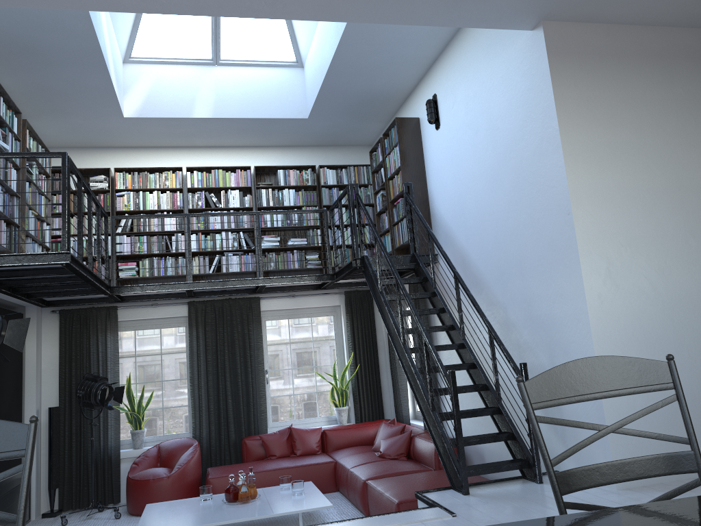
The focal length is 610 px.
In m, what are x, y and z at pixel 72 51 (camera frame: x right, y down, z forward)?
(-2.60, -1.75, 5.67)

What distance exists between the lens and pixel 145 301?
7.87 metres

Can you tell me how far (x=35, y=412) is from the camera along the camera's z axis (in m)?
7.11

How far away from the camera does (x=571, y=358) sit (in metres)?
4.32

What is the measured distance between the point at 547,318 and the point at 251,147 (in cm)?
531

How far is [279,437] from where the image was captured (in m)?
7.38

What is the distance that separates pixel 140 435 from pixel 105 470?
1.75 ft

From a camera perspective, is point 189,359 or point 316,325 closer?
point 189,359

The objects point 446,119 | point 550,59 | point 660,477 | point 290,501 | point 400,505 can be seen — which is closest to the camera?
point 660,477

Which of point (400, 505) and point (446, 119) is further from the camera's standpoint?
point (446, 119)

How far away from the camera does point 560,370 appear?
4.88 ft

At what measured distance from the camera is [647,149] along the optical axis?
449 centimetres

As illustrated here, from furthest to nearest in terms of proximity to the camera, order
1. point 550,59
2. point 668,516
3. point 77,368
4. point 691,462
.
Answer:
point 77,368 > point 550,59 > point 691,462 > point 668,516

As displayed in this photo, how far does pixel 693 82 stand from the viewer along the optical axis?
4.72 meters

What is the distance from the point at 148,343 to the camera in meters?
7.92

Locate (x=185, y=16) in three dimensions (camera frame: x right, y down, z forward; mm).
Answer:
(-1924, -2592, 7089)

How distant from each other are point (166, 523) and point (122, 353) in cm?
309

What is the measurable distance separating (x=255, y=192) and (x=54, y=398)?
11.7 ft

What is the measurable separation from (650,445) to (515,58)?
3027mm

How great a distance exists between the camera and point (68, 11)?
16.6 feet

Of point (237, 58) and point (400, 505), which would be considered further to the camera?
point (237, 58)

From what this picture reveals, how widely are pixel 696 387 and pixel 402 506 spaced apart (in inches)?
92.9

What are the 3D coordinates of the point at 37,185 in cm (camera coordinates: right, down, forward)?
(-340, -57, 660)
